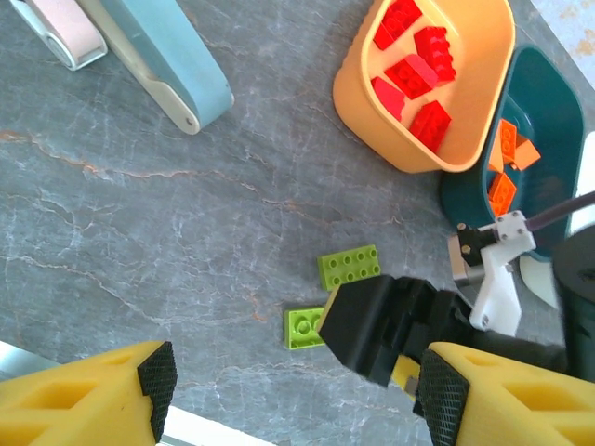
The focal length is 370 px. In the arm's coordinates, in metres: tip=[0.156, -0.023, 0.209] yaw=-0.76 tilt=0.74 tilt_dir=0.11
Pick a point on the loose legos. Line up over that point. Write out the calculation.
Loose legos: at (349, 267)
Going straight down, the gripper lands at: (161, 294)
Error right in the picture ≈ 0.165 m
Error up in the picture ≈ 0.016 m
Picture right, in the arm's axes = (cos(yaw), sin(yaw)) = (cos(-0.76), sin(-0.76)) = (0.725, -0.689)
Picture up, in the arm's axes = (-sin(yaw), cos(yaw)) = (0.689, 0.725)
Move = error right × picture right + error up × picture up = 0.165 × (0.725, -0.689) + 0.016 × (0.689, 0.725) = (0.131, -0.102) m
Goal = tip + move = (0.156, -0.023) + (0.131, -0.102) = (0.287, -0.125) m
Length of the move = √(0.131² + (-0.102)²) = 0.166 m
Lined up to begin with (within 0.02 m)? 0.166 ≥ 0.02, so no
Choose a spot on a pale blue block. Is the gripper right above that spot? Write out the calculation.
Pale blue block: at (172, 56)
Going straight down, the gripper lands at: (161, 294)
Error right in the picture ≈ -0.004 m
Error up in the picture ≈ 0.159 m
Picture right, in the arm's axes = (cos(yaw), sin(yaw)) = (cos(-0.76), sin(-0.76)) = (0.725, -0.689)
Picture up, in the arm's axes = (-sin(yaw), cos(yaw)) = (0.689, 0.725)
Move = error right × picture right + error up × picture up = -0.004 × (0.725, -0.689) + 0.159 × (0.689, 0.725) = (0.107, 0.118) m
Goal = tip + move = (0.156, -0.023) + (0.107, 0.118) = (0.263, 0.095) m
Length of the move = √(0.107² + 0.118²) = 0.159 m
Lined up (within 0.02 m)? 0.159 ≥ 0.02, so no
